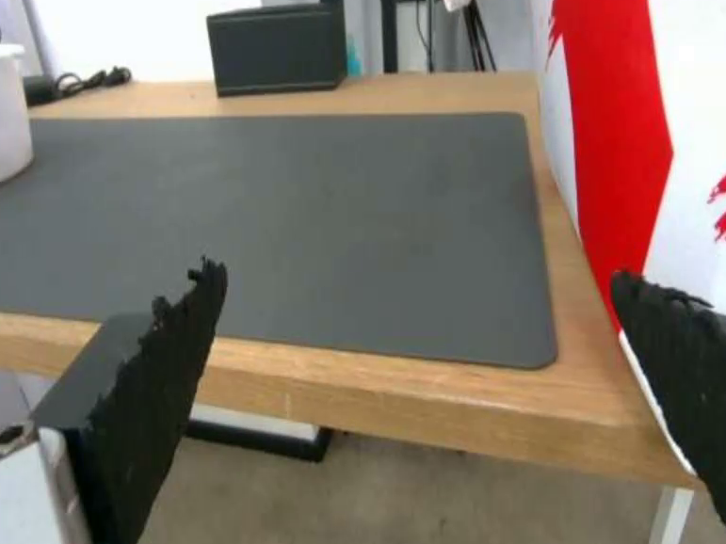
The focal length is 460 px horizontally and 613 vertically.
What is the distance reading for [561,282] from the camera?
27.6 cm

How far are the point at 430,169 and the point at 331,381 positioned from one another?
0.806ft

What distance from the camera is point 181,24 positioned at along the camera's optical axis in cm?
92.3

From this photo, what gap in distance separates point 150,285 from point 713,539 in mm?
1214

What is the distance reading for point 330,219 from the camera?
371mm

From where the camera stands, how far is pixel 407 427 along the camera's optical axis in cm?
23.1

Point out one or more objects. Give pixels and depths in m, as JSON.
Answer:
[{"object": "bag", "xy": [679, 128], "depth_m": 0.151}]

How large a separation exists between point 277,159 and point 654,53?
15.41 inches

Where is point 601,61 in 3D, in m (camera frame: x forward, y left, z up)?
(0.178, -0.095, 0.063)

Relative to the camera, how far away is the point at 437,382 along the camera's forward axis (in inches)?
8.82

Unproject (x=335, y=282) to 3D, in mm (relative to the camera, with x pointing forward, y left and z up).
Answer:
(298, 17, -5)

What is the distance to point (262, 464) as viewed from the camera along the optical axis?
125.1cm

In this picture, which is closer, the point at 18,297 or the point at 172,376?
the point at 172,376

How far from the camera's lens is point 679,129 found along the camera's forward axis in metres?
0.15

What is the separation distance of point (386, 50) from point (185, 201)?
1185 millimetres

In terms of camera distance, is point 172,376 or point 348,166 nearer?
point 172,376

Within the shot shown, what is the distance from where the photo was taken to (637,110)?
16.5cm

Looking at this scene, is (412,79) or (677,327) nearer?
(677,327)
